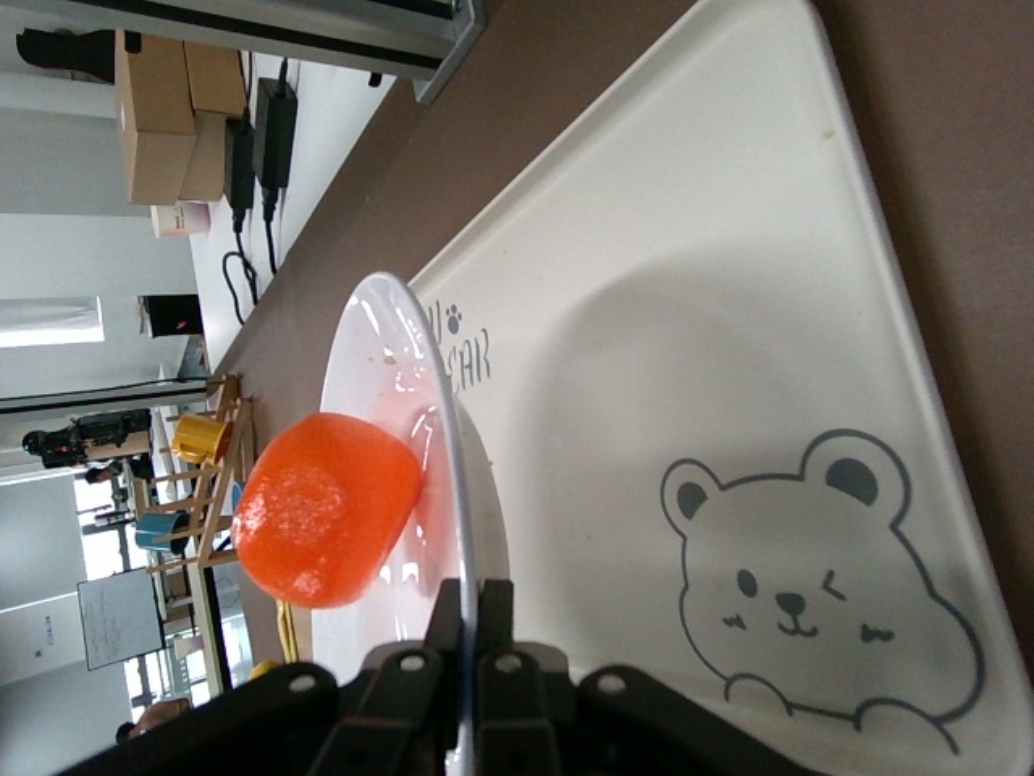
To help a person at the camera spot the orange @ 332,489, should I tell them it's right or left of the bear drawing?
Left
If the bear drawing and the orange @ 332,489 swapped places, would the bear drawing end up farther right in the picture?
No
